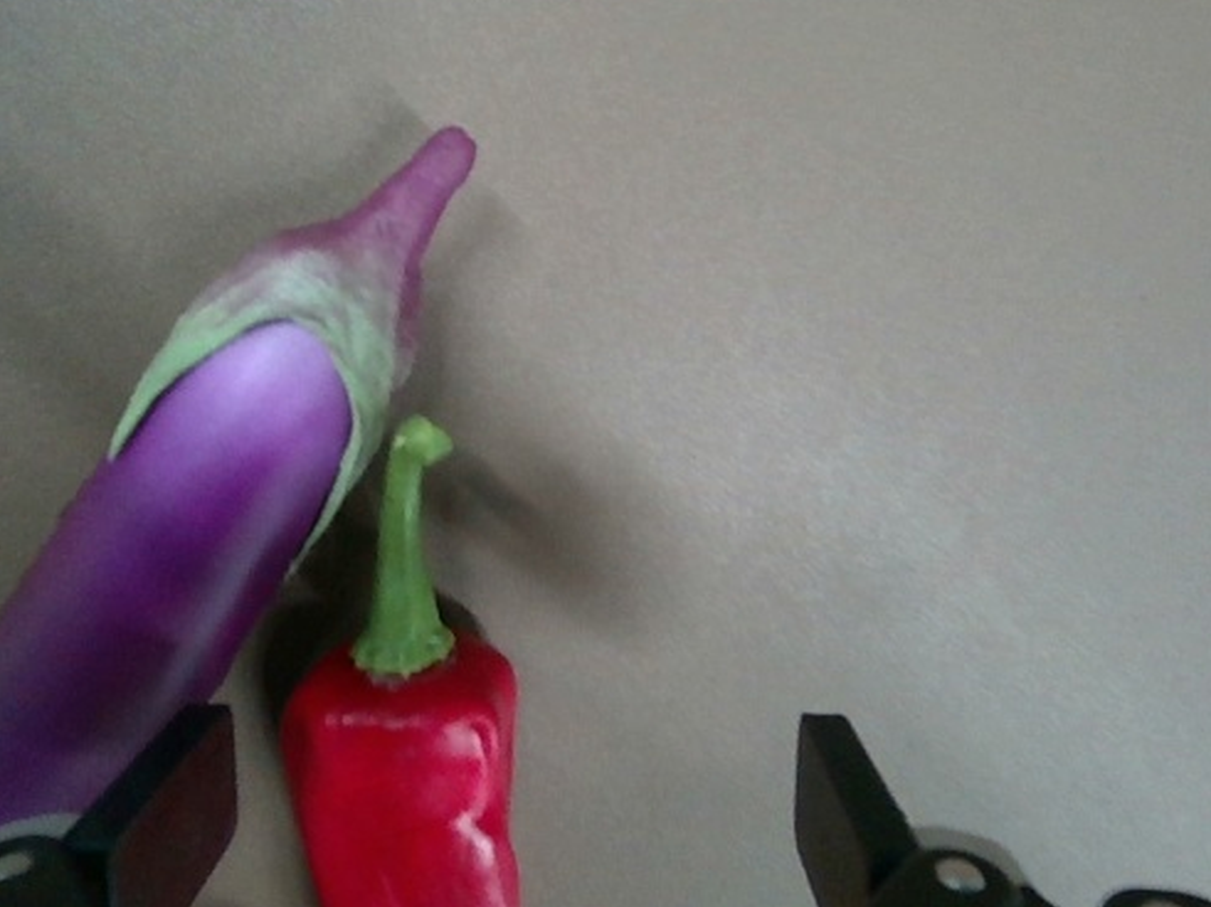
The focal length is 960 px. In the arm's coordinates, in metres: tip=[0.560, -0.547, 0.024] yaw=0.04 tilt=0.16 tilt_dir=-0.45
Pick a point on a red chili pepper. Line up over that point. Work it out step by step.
Red chili pepper: at (410, 817)
Where the gripper would land: (516, 759)
Offset right in the image ≈ -0.018 m
Offset up in the image ≈ -0.007 m
Image right, in the arm's axes = (cos(yaw), sin(yaw)) = (cos(0.04), sin(0.04)) = (0.999, 0.040)
Image up, in the arm's axes = (-sin(yaw), cos(yaw)) = (-0.040, 0.999)
Move = offset right × image right + offset up × image up = -0.018 × (0.999, 0.040) + (-0.007) × (-0.040, 0.999) = (-0.018, -0.008) m
Target = tip + move = (0.560, -0.547) + (-0.018, -0.008) = (0.542, -0.555) m
Distance to move = √((-0.018)² + (-0.008)²) = 0.01970 m
Already lined up (within 0.02 m)? 0.01970 < 0.02, so yes
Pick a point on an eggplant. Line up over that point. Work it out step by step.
Eggplant: at (154, 595)
Where the gripper would land: (516, 759)
Offset right in the image ≈ -0.052 m
Offset up in the image ≈ 0.040 m
Image right, in the arm's axes = (cos(yaw), sin(yaw)) = (cos(0.04), sin(0.04)) = (0.999, 0.040)
Image up, in the arm's axes = (-sin(yaw), cos(yaw)) = (-0.040, 0.999)
Move = offset right × image right + offset up × image up = -0.052 × (0.999, 0.040) + 0.040 × (-0.040, 0.999) = (-0.054, 0.038) m
Target = tip + move = (0.560, -0.547) + (-0.054, 0.038) = (0.506, -0.509) m
Distance to move = √((-0.054)² + 0.038²) = 0.066 m
Already lined up (within 0.02 m)? 0.066 ≥ 0.02, so no
